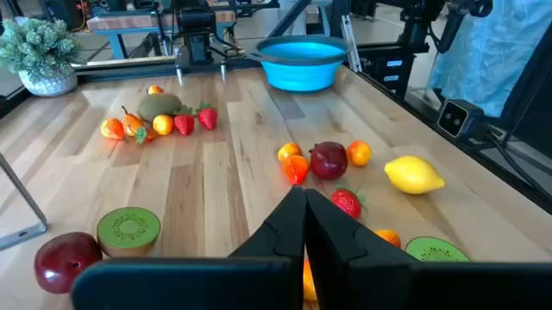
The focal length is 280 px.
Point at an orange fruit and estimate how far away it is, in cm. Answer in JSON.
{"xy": [359, 151], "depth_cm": 36.5}
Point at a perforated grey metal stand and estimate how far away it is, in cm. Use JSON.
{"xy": [29, 232], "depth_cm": 29.1}
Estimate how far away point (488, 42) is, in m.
1.948
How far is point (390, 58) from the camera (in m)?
0.798
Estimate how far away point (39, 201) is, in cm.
33.4
